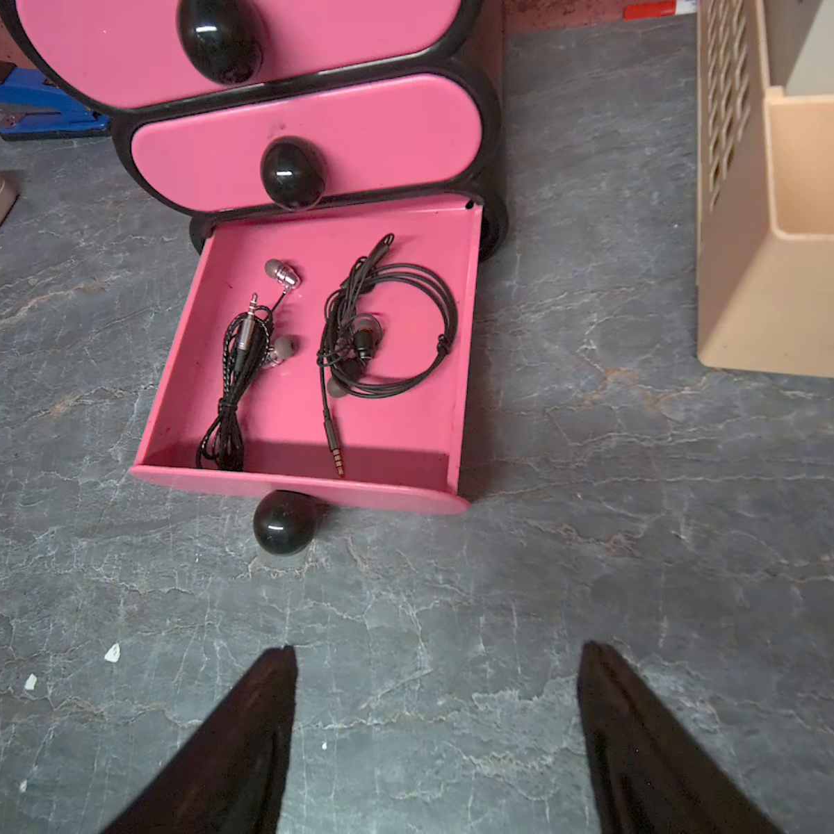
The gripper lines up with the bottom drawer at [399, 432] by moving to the left.
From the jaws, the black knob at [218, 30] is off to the left as seen in the photo.
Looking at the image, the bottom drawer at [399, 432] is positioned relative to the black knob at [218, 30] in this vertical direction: down.
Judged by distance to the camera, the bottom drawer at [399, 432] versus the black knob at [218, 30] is farther.
